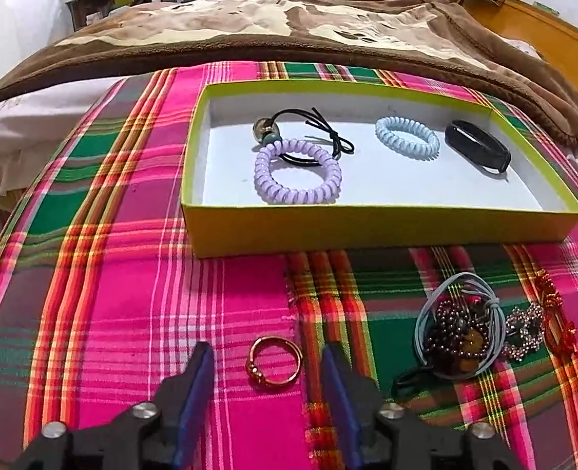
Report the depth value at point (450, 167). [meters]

0.222 meters.

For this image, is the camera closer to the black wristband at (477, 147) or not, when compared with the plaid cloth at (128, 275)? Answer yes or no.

No.

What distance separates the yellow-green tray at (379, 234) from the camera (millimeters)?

152 millimeters.

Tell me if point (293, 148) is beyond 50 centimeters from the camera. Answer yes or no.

No.

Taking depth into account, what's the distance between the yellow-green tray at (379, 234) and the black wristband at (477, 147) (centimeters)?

15.3 centimeters.

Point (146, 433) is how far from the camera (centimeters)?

6.3 centimeters.

